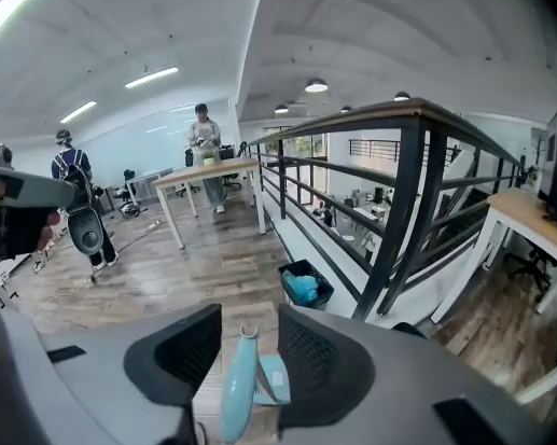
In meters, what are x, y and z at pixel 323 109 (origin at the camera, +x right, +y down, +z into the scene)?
(2.095, -4.860, 6.269)

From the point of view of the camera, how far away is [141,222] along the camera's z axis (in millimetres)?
2304

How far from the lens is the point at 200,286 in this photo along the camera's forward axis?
1091 mm

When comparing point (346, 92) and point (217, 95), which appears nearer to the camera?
point (217, 95)

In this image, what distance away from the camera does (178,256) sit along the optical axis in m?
1.415

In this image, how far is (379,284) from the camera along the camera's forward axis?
560mm

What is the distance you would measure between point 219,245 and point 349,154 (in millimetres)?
8323

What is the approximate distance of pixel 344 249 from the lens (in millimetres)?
775

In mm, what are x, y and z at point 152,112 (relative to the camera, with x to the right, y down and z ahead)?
(-3367, -3133, 3177)

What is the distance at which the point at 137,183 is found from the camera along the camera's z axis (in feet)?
12.090

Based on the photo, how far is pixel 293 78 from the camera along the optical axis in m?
4.525

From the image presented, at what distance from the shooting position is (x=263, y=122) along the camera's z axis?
6.625 m

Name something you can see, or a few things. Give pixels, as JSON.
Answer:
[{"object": "handle", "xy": [236, 392]}]

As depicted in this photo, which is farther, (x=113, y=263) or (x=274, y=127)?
(x=274, y=127)

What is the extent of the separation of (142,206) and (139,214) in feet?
2.669

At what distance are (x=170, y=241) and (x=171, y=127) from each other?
3.852 meters

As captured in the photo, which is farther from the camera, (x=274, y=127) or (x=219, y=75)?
(x=274, y=127)

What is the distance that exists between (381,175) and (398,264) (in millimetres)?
404
